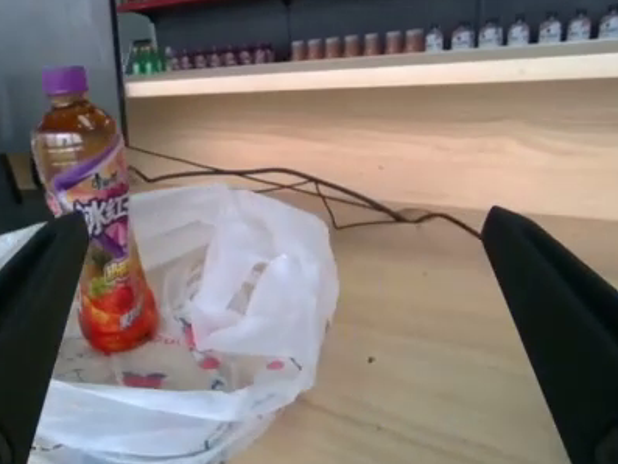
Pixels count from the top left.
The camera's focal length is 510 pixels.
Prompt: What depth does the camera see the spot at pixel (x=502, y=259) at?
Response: 12.2 centimeters or so.

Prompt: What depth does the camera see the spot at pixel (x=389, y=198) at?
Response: 68.2 centimeters or so.

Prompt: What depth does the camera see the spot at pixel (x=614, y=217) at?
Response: 58.5 centimeters or so.

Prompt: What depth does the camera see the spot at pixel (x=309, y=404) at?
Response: 34.6 centimeters or so.

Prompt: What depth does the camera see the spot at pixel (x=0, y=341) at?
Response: 7.4 centimeters or so.

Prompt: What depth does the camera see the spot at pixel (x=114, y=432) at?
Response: 28.8 centimeters or so.

